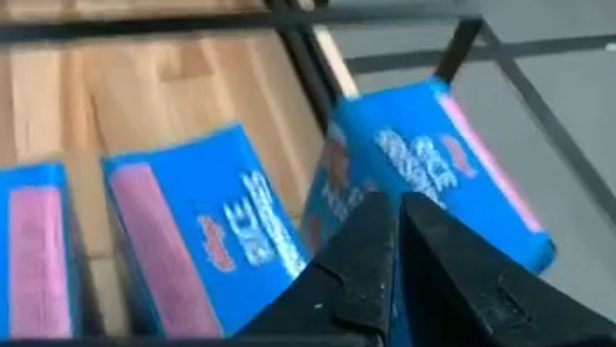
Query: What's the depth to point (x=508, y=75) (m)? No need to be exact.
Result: About 1.79 metres
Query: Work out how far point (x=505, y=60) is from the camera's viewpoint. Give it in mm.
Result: About 1837 millimetres
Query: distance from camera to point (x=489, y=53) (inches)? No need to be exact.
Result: About 73 inches
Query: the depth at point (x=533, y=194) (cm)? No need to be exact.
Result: About 151 centimetres
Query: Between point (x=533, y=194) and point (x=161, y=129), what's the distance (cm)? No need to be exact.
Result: About 135 centimetres
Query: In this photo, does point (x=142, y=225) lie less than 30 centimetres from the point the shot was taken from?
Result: Yes
